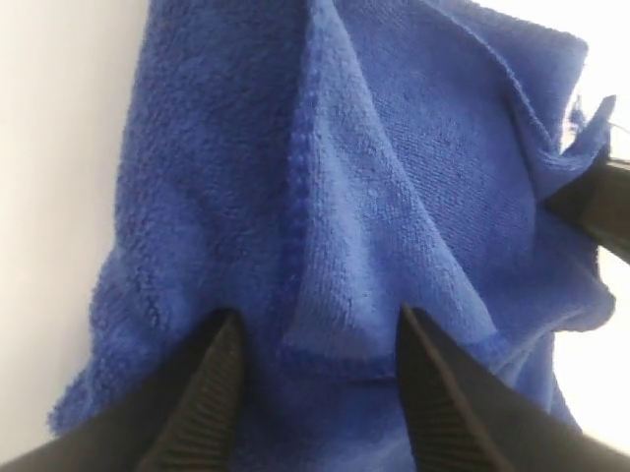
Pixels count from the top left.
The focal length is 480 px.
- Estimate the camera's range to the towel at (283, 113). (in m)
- It's roughly 0.112 m from the lens.
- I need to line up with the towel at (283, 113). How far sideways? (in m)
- Best guess: 0.009 m left.
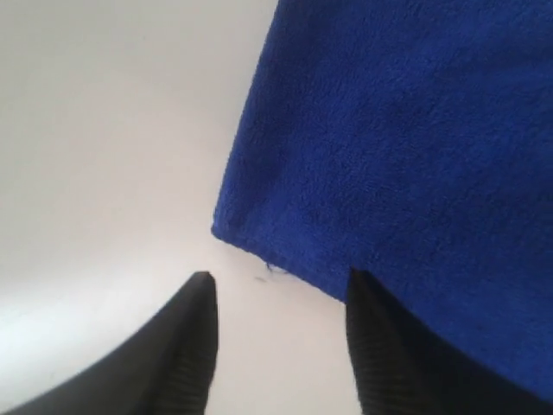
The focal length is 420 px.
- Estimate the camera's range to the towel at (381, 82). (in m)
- It's roughly 0.152 m from the lens.
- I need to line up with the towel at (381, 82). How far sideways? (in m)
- Best guess: 0.036 m right.
